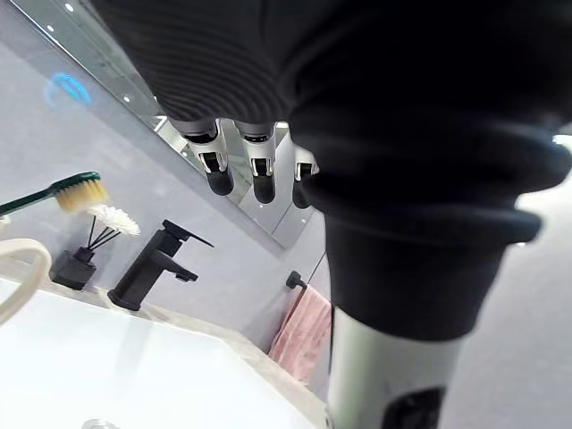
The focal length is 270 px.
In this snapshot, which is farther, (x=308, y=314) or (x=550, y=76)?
(x=308, y=314)

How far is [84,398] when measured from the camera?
356 mm

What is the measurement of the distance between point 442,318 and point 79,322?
45.5 cm

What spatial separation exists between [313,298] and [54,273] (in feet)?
2.524

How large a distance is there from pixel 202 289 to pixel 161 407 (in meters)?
0.255

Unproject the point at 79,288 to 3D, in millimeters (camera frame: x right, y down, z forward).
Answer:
(-329, 99, 414)

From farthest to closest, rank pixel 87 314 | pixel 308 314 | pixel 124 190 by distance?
pixel 308 314 > pixel 124 190 > pixel 87 314

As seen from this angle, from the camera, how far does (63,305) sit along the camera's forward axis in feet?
1.114

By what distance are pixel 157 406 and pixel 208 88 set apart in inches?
21.10

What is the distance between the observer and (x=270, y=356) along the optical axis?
907mm

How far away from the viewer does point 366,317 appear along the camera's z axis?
56mm

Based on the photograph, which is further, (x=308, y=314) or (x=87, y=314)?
(x=308, y=314)

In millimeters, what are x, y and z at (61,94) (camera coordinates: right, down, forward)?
(-331, -185, 380)

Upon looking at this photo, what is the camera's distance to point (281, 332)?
91.3 cm

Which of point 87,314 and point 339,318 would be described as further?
point 87,314

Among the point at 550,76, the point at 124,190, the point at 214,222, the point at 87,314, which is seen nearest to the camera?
the point at 550,76

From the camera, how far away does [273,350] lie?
904mm

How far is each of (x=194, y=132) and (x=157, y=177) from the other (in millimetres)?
464

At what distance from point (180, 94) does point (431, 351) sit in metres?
0.090

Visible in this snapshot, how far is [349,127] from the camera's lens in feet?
0.162

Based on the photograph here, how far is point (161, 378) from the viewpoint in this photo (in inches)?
18.52

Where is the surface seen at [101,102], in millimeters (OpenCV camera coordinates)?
(-299, -190, 418)

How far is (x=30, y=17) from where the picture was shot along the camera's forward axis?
336 millimetres
